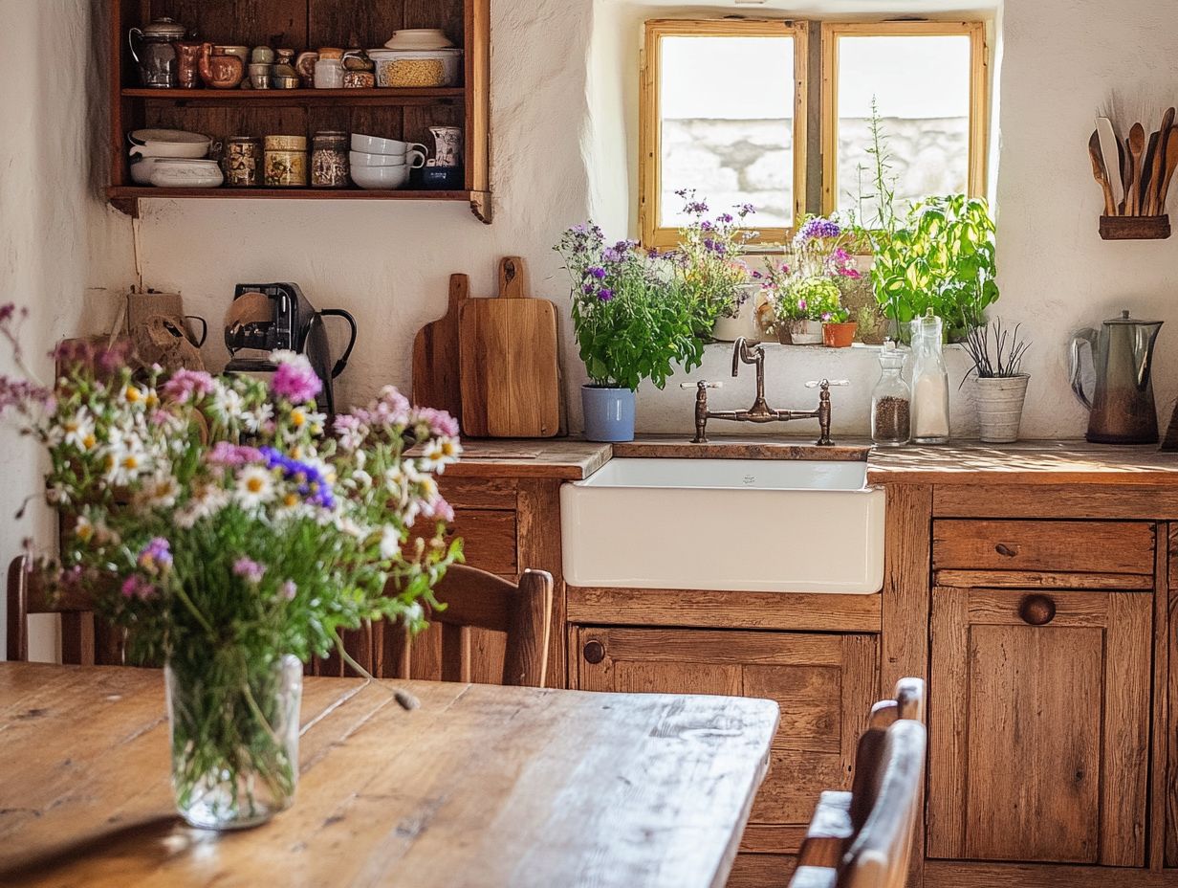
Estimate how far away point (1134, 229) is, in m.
3.24
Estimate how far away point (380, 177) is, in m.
3.33
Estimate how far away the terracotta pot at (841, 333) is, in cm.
343.9
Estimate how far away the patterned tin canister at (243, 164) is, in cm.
340.8
